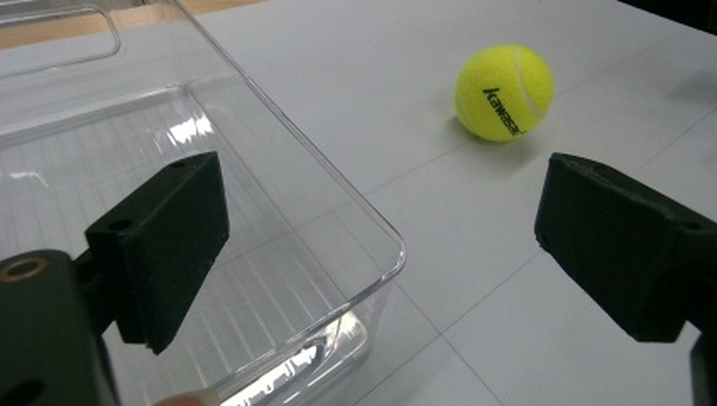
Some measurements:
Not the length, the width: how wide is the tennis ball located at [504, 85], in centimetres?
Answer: Just about 6.2 centimetres.
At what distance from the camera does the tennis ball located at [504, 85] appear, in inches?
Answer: 9.3 inches.
